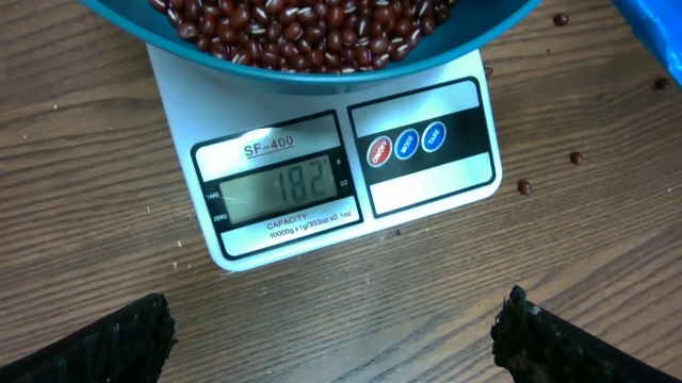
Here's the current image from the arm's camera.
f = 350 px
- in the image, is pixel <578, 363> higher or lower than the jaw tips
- Lower
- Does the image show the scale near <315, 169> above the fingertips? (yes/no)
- Yes
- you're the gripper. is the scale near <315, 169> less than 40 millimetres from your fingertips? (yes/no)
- No
